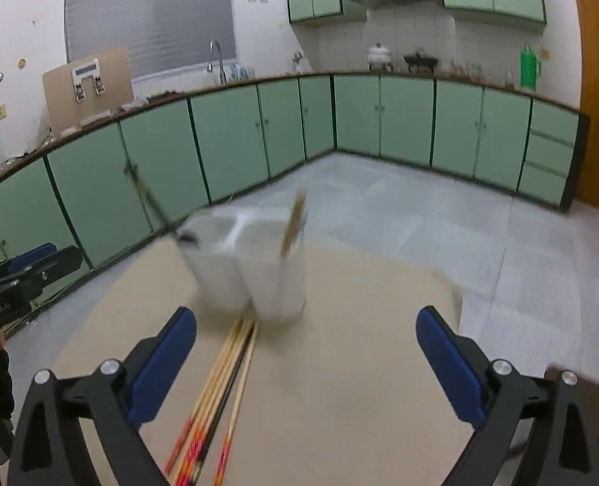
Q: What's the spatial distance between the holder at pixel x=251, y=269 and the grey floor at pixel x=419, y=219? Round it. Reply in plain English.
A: I'd say 137 cm.
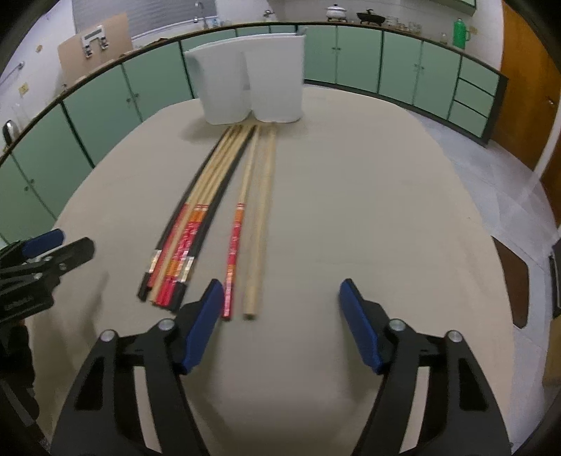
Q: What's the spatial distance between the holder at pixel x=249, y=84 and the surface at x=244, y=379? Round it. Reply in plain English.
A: I'd say 30 cm.
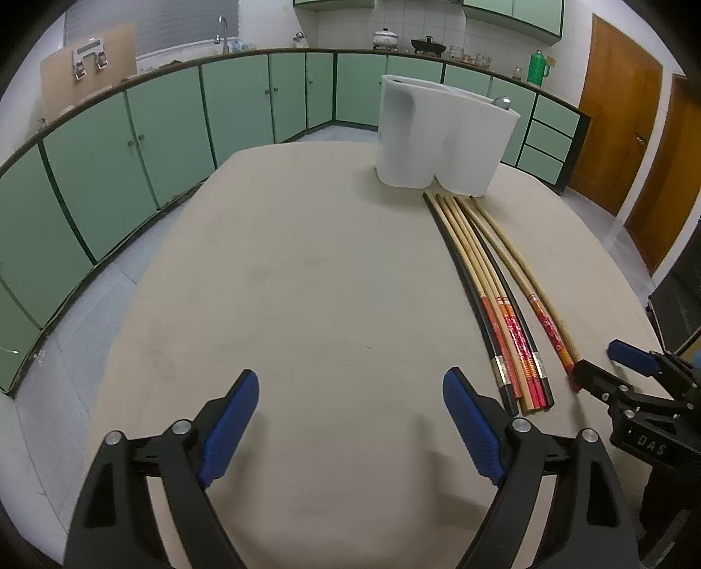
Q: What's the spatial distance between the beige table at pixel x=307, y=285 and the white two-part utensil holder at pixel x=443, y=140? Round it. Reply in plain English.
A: I'd say 21 cm.
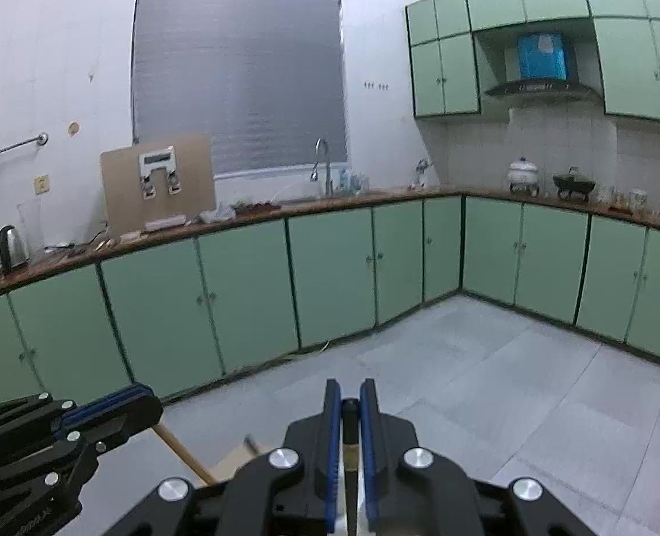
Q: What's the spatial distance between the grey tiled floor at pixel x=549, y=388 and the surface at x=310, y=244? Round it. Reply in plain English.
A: I'd say 135 cm.
